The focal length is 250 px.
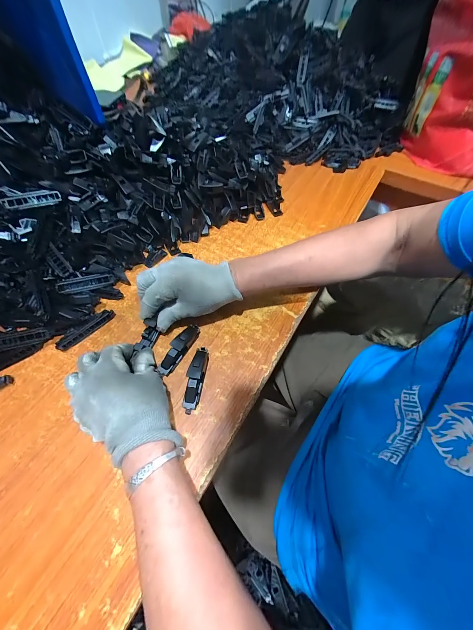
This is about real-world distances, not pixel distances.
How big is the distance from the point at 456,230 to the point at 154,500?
37.1cm

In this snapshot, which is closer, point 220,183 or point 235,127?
point 220,183

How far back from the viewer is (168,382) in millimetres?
322

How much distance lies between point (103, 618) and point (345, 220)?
612 mm

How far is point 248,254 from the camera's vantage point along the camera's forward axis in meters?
0.43

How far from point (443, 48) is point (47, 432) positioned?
3.040 ft

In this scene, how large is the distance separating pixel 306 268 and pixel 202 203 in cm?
23.9

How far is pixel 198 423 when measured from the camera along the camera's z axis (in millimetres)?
295

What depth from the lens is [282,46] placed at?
1.994ft

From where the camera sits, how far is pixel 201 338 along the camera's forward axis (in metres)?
0.35

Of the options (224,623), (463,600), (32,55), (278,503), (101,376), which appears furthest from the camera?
(32,55)

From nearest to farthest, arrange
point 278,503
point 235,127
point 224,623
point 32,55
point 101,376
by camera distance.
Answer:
point 224,623
point 101,376
point 278,503
point 32,55
point 235,127

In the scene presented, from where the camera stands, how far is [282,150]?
569 mm

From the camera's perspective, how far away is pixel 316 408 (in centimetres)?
39.9

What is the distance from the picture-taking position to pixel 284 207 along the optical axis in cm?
49.5

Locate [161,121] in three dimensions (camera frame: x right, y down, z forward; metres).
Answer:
(-0.131, -0.338, 0.437)

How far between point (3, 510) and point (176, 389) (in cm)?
20.2

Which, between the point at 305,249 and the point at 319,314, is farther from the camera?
the point at 319,314

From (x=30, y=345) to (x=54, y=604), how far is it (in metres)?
0.27

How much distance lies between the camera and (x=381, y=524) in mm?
184

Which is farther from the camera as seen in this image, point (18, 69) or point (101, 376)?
point (18, 69)

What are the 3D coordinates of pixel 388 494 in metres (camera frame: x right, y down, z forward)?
(0.118, 0.140, 0.194)

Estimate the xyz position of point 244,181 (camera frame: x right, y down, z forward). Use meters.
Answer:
(0.015, -0.247, 0.459)
